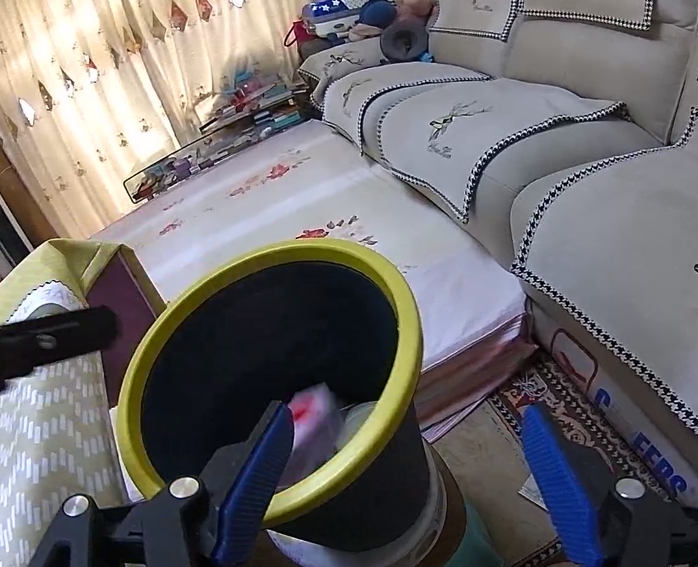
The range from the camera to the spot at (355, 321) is 335 mm.
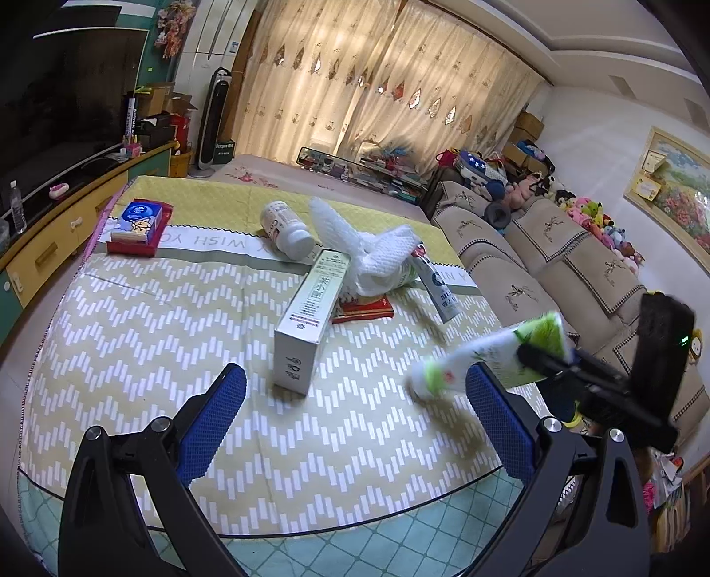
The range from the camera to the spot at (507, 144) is 2256 mm.
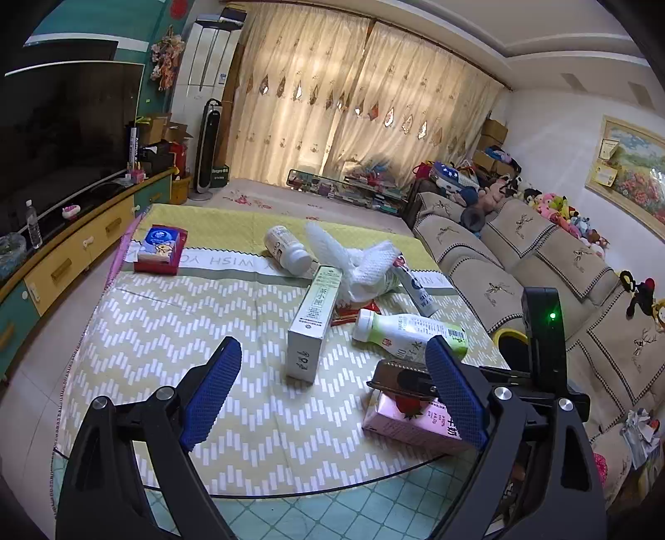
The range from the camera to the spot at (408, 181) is 2776 mm.
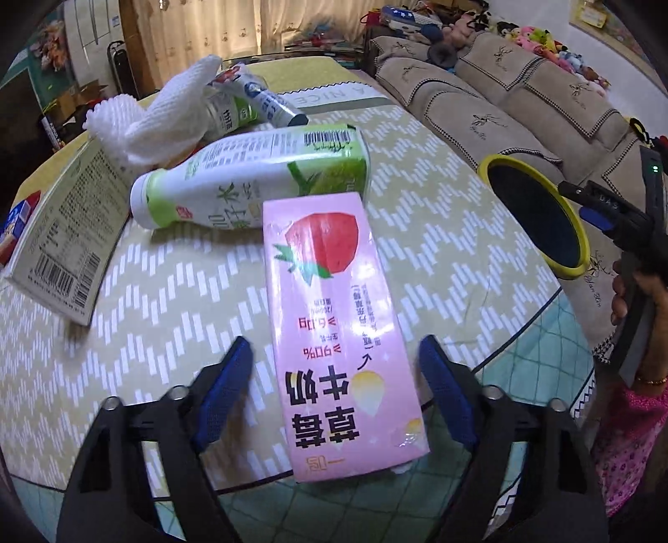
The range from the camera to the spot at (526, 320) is 140 mm.
